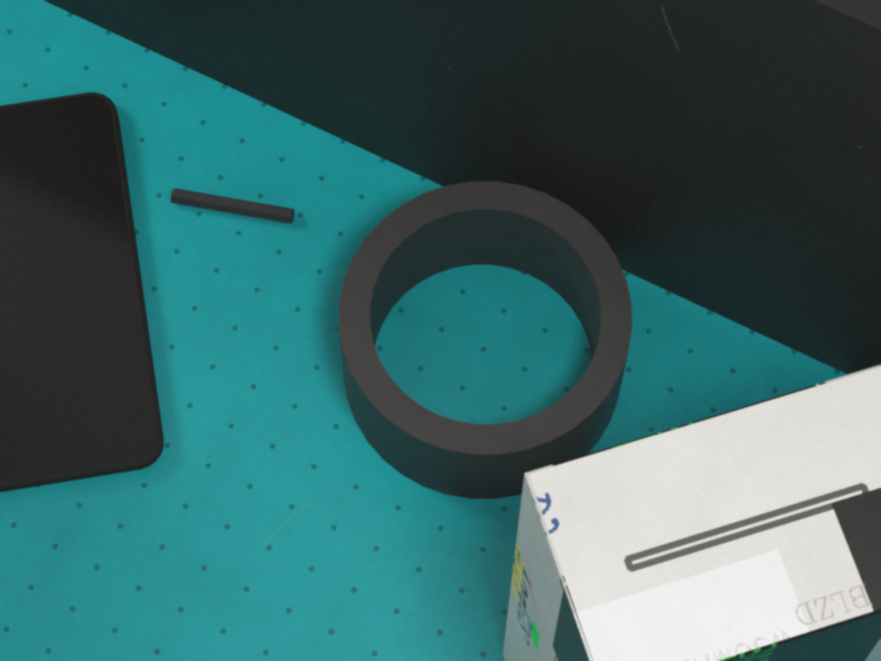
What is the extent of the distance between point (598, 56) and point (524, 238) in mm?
116

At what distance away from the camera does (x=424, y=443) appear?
79.8 cm

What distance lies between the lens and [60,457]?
2.742 ft

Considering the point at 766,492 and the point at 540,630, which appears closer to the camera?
the point at 766,492

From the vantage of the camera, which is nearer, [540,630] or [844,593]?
[844,593]

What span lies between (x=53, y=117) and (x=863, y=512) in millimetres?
370

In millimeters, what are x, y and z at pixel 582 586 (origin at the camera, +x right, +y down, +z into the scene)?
(36, 65, 627)

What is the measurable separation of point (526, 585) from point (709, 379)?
176 mm

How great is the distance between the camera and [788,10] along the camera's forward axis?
665 millimetres

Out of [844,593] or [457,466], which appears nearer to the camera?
[844,593]

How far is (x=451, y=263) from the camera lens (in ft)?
2.84

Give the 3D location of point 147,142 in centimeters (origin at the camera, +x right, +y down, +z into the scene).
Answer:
(-10.5, -6.7, 88.7)

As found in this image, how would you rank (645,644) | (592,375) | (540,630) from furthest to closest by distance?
1. (592,375)
2. (540,630)
3. (645,644)

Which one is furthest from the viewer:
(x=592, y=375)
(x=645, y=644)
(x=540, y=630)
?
(x=592, y=375)

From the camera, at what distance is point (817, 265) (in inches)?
31.22

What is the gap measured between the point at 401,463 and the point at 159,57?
0.18m

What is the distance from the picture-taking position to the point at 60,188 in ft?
2.86

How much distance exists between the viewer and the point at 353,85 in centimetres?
84.3

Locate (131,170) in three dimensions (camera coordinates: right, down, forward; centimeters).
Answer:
(-11.0, -5.7, 88.3)

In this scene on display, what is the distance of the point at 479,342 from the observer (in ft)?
2.82

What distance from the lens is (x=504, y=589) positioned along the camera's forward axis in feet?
2.72

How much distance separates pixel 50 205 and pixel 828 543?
1.144ft

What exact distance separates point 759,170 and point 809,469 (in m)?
0.14
